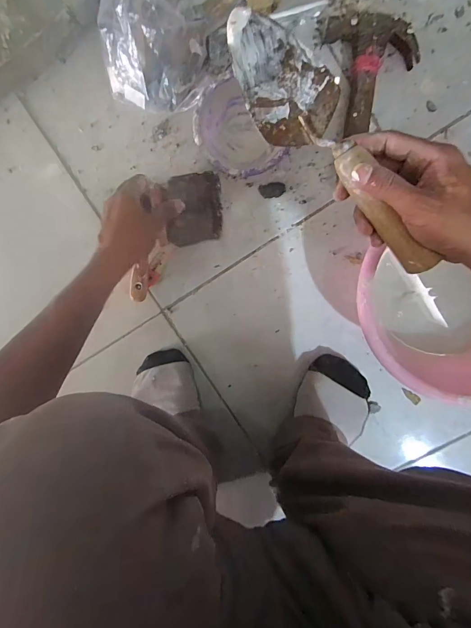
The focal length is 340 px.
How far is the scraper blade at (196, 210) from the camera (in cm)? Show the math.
Edge pixels: (194, 172), (193, 245)
True size ≈ 10.2 cm
Size in the image = √((194 - 193)² + (245 - 172)²) = 73 px
Distance from the camera = focal length × true size / size in the image = 340 × 10.2 / 73 = 47.5 cm
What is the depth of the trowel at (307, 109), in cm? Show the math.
Edge pixels: (232, 65), (440, 258)
True size ≈ 26.1 cm
Size in the image = √((440 - 232)² + (258 - 65)²) = 284 px
Distance from the camera = focal length × true size / size in the image = 340 × 26.1 / 284 = 31.2 cm
